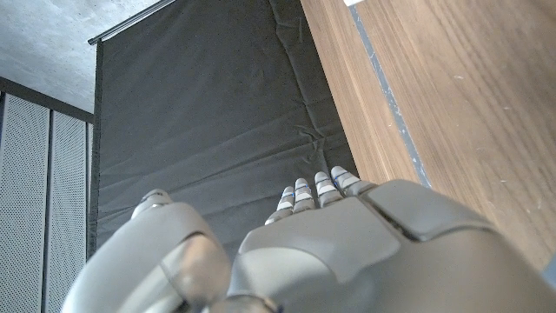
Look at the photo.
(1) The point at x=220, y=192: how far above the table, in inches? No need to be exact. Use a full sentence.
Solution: Relative to the table, the height of the point at x=220, y=192 is 15 in.
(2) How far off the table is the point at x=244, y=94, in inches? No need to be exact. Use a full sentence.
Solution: Measured up from the table, the point at x=244, y=94 is at 10 in.
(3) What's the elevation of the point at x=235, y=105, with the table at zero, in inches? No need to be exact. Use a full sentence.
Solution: Measured up from the table, the point at x=235, y=105 is at 12 in.
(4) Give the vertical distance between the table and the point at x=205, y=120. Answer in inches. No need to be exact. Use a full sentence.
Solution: The point at x=205, y=120 is 16 in above the table.
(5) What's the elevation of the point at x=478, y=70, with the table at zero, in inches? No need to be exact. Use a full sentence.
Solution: The point at x=478, y=70 is 0 in above the table.
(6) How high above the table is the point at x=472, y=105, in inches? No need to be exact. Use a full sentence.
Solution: Relative to the table, the height of the point at x=472, y=105 is 0 in.
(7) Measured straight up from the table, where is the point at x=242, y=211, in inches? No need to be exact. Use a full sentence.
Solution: Relative to the table, the height of the point at x=242, y=211 is 13 in.
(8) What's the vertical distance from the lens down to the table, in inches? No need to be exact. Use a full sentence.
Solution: The camera is 6 in above the table.
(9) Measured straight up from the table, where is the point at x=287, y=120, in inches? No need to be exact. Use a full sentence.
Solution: The point at x=287, y=120 is 6 in above the table.
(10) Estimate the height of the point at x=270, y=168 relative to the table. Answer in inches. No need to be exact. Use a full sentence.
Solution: Relative to the table, the height of the point at x=270, y=168 is 9 in.
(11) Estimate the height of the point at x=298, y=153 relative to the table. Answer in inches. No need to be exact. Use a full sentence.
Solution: Relative to the table, the height of the point at x=298, y=153 is 5 in.
